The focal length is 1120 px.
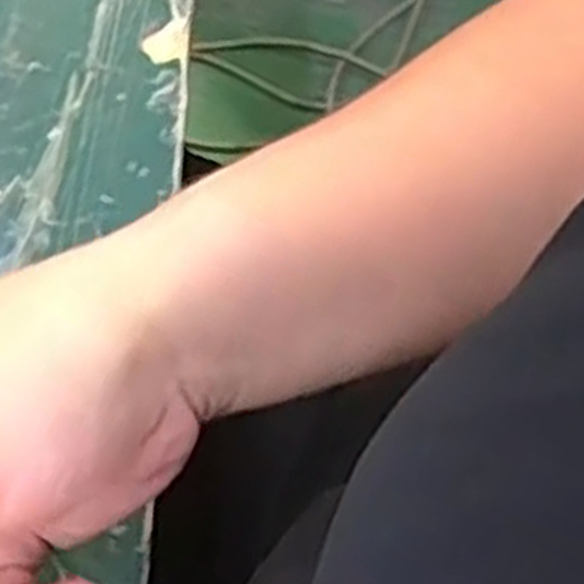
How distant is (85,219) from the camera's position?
0.34m

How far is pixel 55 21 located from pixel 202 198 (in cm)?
13.8

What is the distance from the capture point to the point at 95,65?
0.36 meters

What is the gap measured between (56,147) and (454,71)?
0.414 feet

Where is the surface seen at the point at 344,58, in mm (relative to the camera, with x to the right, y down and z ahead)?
(61, -269, 1271)

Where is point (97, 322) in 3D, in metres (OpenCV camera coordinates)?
(-0.040, 0.006, 0.228)

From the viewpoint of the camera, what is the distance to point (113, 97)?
1.177 feet

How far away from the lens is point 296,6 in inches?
50.46

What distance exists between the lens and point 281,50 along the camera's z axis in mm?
1244

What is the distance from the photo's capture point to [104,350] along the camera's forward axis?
0.23 meters

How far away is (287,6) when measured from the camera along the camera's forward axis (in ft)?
4.20

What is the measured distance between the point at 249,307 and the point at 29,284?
0.163 feet

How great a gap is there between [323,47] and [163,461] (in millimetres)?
1065

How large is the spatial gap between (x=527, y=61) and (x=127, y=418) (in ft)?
0.51

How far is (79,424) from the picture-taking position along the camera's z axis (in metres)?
0.22

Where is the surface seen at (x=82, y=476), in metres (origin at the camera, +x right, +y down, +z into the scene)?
(-0.042, 0.036, 0.223)

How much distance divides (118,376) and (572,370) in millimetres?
89

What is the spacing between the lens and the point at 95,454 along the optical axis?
0.740 ft
